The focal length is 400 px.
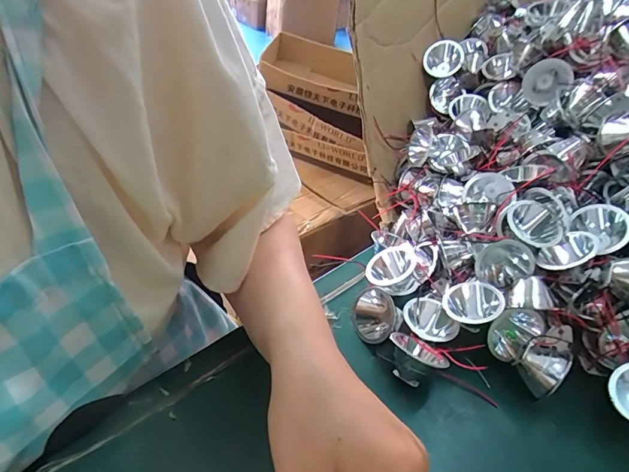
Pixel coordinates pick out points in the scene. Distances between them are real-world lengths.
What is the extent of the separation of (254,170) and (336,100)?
0.77 metres

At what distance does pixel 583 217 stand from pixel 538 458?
179 millimetres

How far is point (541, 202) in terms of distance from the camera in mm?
325

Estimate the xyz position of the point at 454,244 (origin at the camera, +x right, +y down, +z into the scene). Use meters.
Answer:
(0.118, 0.007, 0.337)

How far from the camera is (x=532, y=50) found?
39.5 centimetres

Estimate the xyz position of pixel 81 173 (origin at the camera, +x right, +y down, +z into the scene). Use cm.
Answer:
(-10.1, -2.7, 17.2)

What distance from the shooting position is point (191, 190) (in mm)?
222

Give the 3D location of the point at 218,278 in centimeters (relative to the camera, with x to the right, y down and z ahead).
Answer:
(-6.3, 2.8, 26.1)

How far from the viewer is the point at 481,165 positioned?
41.4 centimetres

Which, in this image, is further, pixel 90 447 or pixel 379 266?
pixel 379 266

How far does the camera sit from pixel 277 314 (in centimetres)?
22.0

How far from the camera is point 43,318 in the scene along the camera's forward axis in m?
0.18

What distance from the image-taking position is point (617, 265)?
0.921ft

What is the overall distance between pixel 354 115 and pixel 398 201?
1.670ft

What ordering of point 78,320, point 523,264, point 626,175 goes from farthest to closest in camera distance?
point 626,175
point 523,264
point 78,320

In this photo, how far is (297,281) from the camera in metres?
0.26

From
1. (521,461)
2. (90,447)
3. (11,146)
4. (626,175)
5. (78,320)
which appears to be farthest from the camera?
(626,175)

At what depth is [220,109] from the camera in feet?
0.63

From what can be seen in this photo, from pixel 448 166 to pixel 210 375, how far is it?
30.0cm

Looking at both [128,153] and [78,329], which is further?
[78,329]

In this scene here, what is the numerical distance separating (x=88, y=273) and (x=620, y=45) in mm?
442

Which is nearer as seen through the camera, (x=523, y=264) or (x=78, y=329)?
(x=78, y=329)

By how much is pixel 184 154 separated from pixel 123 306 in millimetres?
86
